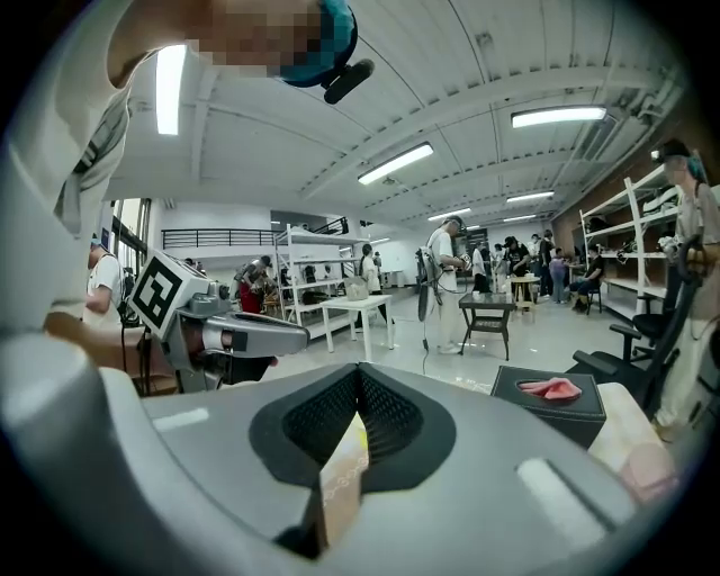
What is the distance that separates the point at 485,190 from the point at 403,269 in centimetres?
324.1

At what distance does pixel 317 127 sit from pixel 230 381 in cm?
248.1

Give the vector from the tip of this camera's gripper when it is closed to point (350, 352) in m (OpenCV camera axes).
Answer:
(-0.145, 0.920, 2.172)

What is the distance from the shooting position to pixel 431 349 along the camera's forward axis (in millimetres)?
2022

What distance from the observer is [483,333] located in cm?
213.9

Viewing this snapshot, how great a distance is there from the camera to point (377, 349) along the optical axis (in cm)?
224.9

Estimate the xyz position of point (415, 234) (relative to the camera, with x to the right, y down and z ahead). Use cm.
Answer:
(169.0, -150.4, 509.3)

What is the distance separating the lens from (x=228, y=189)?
7.974ft

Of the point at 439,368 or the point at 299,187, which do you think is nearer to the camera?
the point at 439,368

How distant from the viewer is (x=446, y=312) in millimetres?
1843

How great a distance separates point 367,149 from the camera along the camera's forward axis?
6.414 feet

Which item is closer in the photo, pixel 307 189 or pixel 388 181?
pixel 388 181

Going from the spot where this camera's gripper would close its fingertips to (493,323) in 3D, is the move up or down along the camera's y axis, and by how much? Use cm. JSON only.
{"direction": "down", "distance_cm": 43.0}

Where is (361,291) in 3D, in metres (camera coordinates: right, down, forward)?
(0.004, 0.117, 2.193)

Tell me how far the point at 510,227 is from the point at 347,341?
602.4 cm

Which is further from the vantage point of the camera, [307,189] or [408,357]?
[307,189]

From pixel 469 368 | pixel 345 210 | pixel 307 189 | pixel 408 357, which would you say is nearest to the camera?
pixel 469 368

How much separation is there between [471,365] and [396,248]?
4.319m

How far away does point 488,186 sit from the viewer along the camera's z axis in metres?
3.212

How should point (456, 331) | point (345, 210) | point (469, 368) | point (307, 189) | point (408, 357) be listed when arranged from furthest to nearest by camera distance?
point (345, 210) → point (307, 189) → point (456, 331) → point (408, 357) → point (469, 368)

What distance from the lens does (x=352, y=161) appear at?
2.158m

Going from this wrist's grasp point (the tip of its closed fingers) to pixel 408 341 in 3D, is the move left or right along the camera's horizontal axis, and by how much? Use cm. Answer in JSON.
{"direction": "right", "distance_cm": 69.7}

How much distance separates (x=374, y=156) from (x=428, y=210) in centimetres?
317.3

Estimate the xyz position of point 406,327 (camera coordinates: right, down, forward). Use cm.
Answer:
(79.4, 79.2, 289.3)

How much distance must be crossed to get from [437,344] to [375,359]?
86.5 cm

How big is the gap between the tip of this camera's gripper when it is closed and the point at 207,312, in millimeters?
146

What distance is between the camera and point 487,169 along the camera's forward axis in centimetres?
243.9
